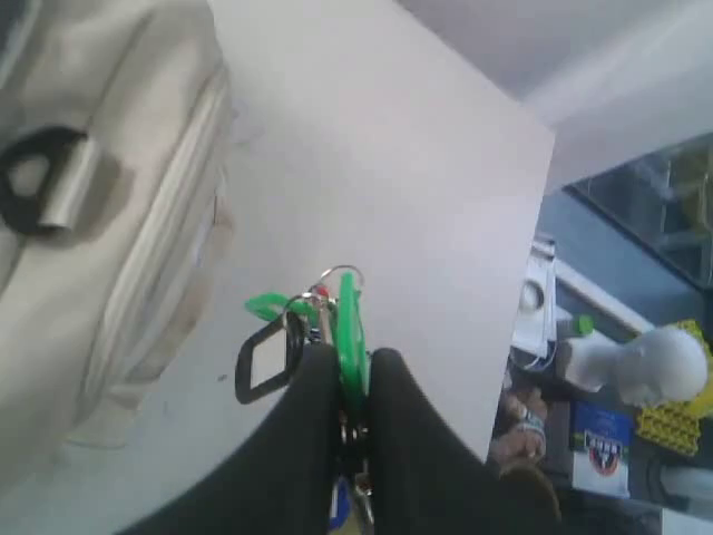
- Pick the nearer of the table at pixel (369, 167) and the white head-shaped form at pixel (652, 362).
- the table
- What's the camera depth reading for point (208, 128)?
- 25.7 cm
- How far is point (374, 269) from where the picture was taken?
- 50.0 cm
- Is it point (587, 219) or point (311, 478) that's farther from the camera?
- point (587, 219)
